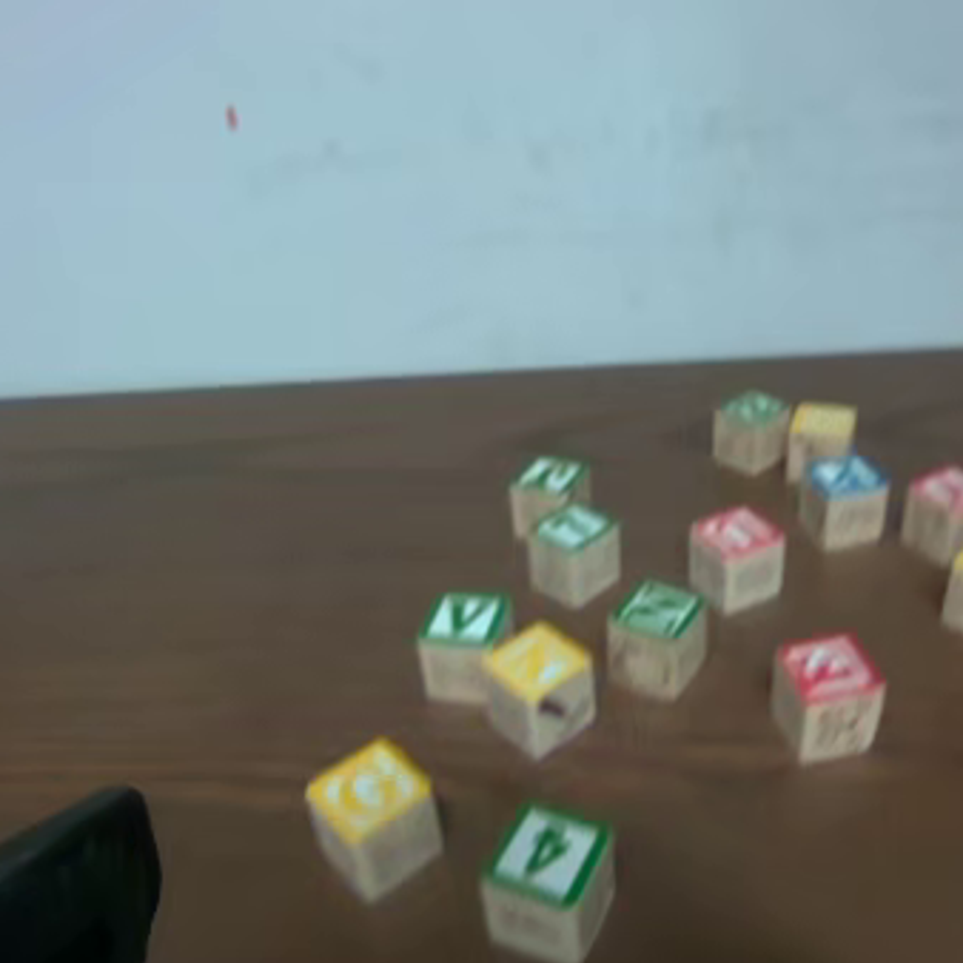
Depth estimate for the yellow-faced wooden cube @ (x=371, y=802), please.
=> ~288 mm
To pick up the red-lettered wooden cube @ (x=827, y=682), how wide is it across?
=> ~42 mm
10 mm of clearance, enough for the green block @ (x=548, y=856)?
=> No
Before the grasp: does the yellow-faced wooden cube @ (x=371, y=802) fit within a 90 mm grip aperture?
=> Yes
Next, the distance between the yellow-faced wooden cube @ (x=371, y=802) and the red-lettered wooden cube @ (x=827, y=682).
=> ~157 mm
How far is the green block @ (x=548, y=856) from where the picture was taken?
=> ~271 mm
